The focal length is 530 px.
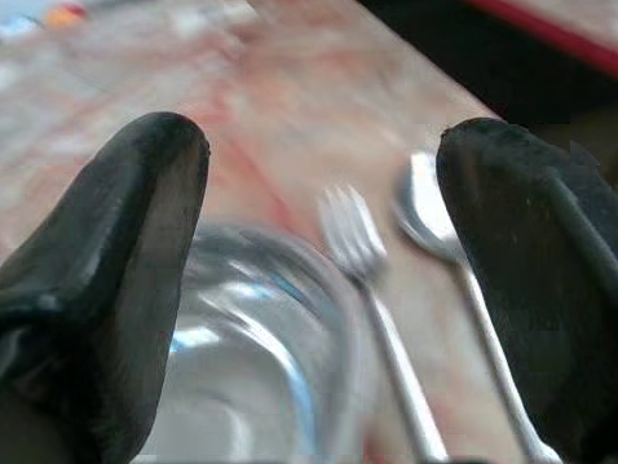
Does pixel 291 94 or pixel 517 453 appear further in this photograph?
pixel 291 94

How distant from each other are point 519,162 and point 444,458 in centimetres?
13.2

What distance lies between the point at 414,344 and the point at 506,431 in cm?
4.7

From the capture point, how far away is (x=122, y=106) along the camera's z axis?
475mm

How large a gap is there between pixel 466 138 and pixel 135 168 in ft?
0.17

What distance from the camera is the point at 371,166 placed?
31.9 centimetres

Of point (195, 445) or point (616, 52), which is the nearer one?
point (195, 445)

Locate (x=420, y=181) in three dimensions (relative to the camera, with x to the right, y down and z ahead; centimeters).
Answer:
(5.5, -2.5, 25.8)

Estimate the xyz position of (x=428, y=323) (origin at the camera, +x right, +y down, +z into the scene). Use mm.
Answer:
(49, 38, 216)

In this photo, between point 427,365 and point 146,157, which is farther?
point 427,365

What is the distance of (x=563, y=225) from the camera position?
2.37 inches

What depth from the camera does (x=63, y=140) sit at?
1.435ft

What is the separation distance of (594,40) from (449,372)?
32.3 centimetres

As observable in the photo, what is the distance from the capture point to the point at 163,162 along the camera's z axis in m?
0.07

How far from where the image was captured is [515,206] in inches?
2.74

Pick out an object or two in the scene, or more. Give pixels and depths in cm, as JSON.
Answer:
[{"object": "spoon", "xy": [429, 213], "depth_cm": 24.5}, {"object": "fork", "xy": [371, 294], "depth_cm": 23.2}]

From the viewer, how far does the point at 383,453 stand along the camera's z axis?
176mm

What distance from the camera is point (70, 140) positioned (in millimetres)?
435
